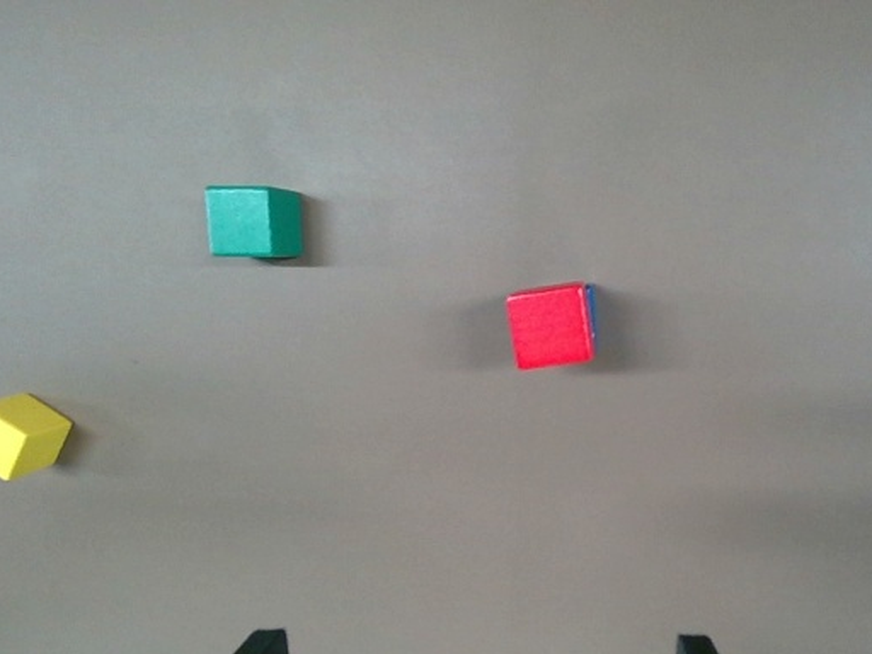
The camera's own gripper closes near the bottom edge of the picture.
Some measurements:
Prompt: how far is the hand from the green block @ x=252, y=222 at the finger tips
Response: 41.3 cm.

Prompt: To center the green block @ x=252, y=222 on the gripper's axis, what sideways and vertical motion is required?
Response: 18.8 cm to the left, 15.9 cm up.

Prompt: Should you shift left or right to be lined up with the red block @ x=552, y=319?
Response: Right.

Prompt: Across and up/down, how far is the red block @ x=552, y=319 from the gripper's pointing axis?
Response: 2.7 cm to the right, 8.8 cm up.

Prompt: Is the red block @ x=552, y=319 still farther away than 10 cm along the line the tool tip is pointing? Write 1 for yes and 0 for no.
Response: 1

